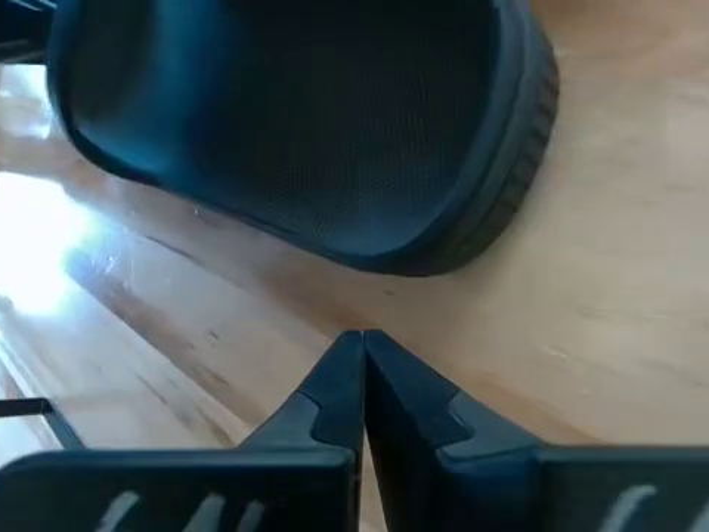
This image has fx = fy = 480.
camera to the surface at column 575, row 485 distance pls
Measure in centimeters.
4 centimeters

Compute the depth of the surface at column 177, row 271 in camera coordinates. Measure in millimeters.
210 millimeters

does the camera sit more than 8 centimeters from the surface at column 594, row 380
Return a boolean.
true

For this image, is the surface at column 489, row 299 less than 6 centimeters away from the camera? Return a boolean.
false

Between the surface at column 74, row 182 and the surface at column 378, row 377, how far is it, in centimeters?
28 centimeters

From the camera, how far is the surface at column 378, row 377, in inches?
3 inches

